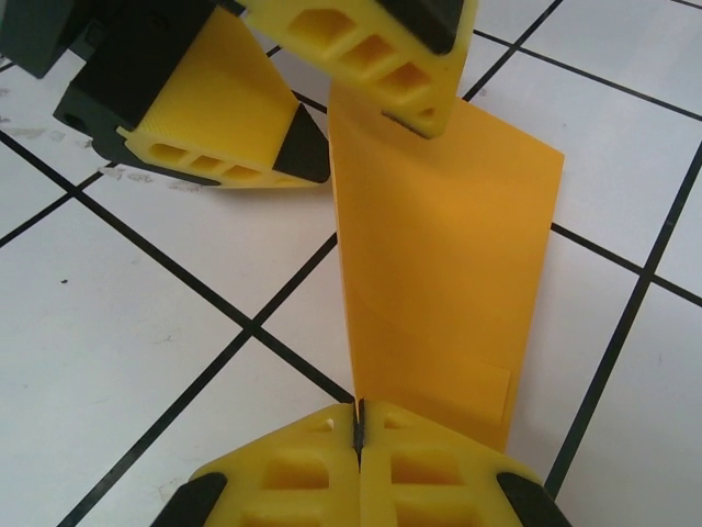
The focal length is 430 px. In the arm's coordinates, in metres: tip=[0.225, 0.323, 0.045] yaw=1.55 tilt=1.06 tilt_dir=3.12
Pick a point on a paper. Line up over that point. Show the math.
Paper: at (450, 275)
Spot straight below the gripper: (360, 460)
Error right in the image ≈ 0.030 m
Error up in the image ≈ 0.052 m
Image right, in the arm's axes = (cos(yaw), sin(yaw)) = (cos(1.55), sin(1.55)) = (0.021, 1.000)
Image up, in the arm's axes = (-sin(yaw), cos(yaw)) = (-1.000, 0.021)
Move = error right × image right + error up × image up = 0.030 × (0.021, 1.000) + 0.052 × (-1.000, 0.021) = (-0.051, 0.031) m
Goal = tip + move = (0.225, 0.323) + (-0.051, 0.031) = (0.174, 0.354) m
Length of the move = √((-0.051)² + 0.031²) = 0.060 m
Lined up to begin with (within 0.02 m)? 0.060 ≥ 0.02, so no
